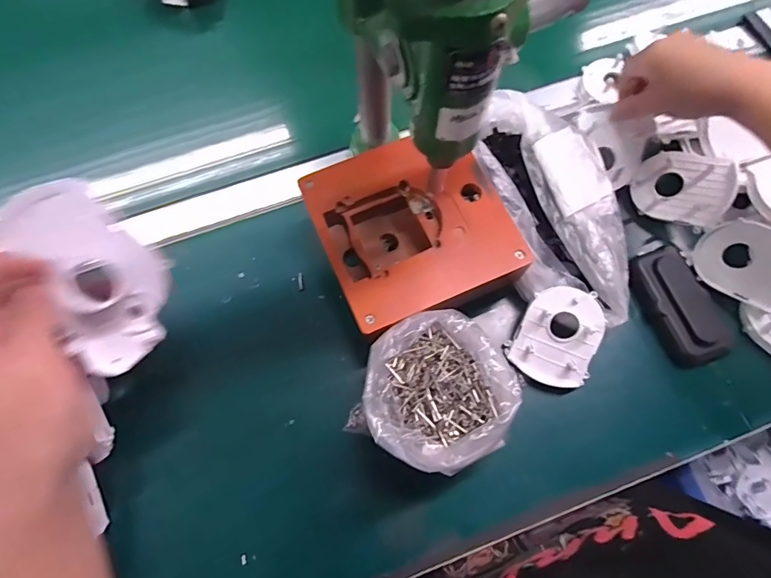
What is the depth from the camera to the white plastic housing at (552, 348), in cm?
39.0
